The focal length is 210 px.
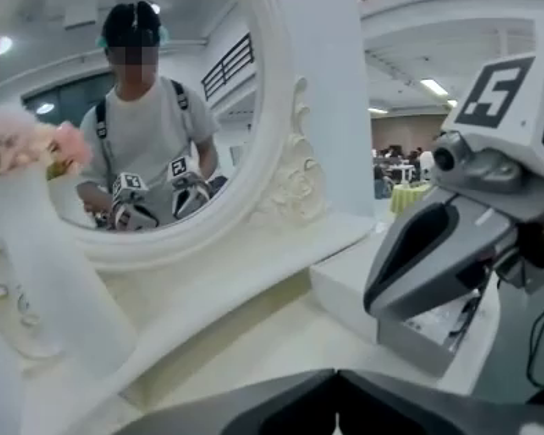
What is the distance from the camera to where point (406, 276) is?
103 mm

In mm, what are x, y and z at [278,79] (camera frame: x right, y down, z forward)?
(1, -260, 378)

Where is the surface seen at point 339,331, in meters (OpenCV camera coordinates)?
(0.096, 0.170, 0.267)

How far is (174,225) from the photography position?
323mm

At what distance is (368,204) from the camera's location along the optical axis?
676 millimetres

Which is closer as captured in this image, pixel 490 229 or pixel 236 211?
pixel 490 229

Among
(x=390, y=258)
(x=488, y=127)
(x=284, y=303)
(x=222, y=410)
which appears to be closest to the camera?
(x=222, y=410)

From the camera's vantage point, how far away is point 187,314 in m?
0.259

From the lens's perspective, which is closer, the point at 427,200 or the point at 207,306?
the point at 427,200

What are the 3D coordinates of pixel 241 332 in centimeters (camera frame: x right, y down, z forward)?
(-5.8, 18.4, 31.3)

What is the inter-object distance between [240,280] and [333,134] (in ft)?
1.441

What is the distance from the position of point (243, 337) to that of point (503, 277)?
341mm

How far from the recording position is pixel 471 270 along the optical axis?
0.075 meters

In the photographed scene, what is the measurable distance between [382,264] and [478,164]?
0.094 meters

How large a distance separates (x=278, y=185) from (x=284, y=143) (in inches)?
3.17

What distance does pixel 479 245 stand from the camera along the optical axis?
0.071m

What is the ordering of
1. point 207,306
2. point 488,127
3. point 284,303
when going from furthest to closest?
point 284,303
point 207,306
point 488,127

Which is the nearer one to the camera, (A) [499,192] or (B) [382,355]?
(A) [499,192]

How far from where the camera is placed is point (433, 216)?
0.122 m

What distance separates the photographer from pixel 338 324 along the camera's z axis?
28.1 cm

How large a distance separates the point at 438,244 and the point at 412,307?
0.042 m

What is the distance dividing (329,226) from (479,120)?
0.373m

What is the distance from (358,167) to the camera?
621 mm
